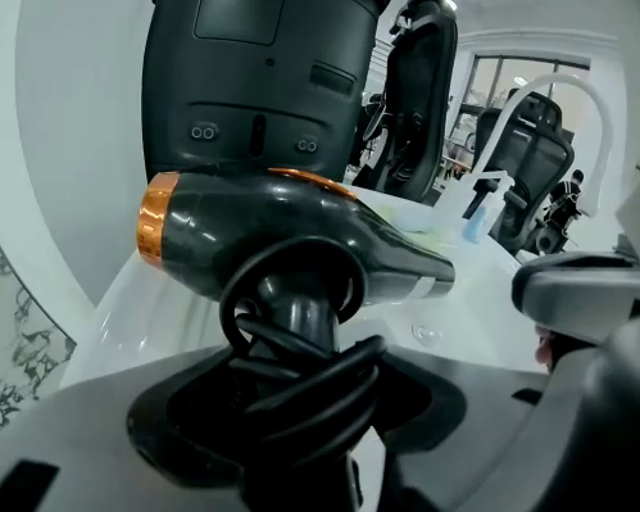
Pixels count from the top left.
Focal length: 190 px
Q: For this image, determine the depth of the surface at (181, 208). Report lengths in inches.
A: 3.1 in.
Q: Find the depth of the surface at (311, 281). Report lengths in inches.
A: 3.7 in.
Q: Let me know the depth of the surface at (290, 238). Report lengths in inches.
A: 3.5 in.
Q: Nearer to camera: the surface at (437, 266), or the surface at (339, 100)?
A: The surface at (437, 266).
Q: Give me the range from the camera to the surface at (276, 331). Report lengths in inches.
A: 3.1 in.
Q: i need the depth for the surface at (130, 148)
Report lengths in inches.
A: 7.9 in.
